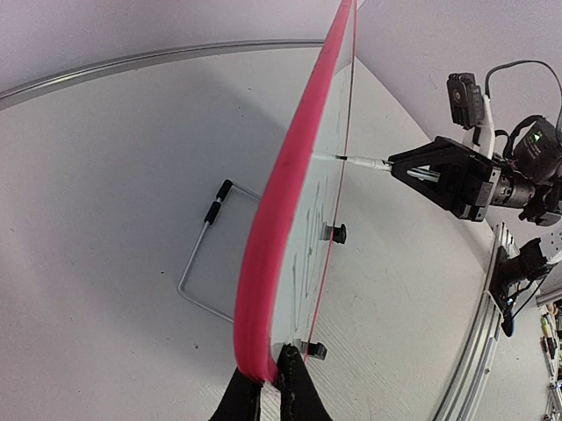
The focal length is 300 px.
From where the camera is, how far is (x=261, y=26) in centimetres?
58.0

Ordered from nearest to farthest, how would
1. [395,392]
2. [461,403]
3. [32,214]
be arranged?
[32,214], [395,392], [461,403]

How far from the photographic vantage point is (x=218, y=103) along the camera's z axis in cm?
43.2

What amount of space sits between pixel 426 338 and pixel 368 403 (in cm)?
15.7

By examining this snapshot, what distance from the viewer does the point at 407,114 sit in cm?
75.1

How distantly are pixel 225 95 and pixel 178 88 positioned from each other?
7.6cm

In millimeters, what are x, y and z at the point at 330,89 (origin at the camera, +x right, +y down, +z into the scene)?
(16, -32, 77)

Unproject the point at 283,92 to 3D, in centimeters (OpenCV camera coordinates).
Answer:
(1.8, -20.7, 52.3)

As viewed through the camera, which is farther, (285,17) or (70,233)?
(285,17)

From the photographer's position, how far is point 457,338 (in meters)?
0.428

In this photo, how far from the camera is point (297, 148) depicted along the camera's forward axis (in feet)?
0.198

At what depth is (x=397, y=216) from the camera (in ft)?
1.630

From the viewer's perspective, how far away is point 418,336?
390 mm

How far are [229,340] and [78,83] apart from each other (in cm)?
39.0

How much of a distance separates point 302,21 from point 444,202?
595 mm

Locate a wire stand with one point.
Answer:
(195, 252)

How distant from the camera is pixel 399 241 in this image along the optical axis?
1.534ft

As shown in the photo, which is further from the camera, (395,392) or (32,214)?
(395,392)
